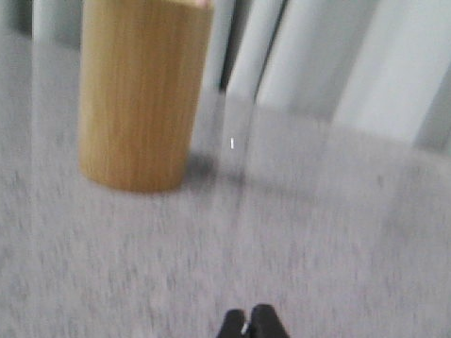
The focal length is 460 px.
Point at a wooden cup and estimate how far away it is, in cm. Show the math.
Pixel: (143, 46)
Edges: (80, 91), (197, 97)
Size in the image = sqrt((197 - 80)^2 + (97 - 91)^2) = 117 px
Physical size ≈ 7.7 cm
Depth = focal length * physical size / size in the image = 460 * 7.7 / 117 = 30.3 cm
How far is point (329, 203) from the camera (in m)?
0.408
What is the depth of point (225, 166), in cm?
42.3
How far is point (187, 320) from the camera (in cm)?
23.1
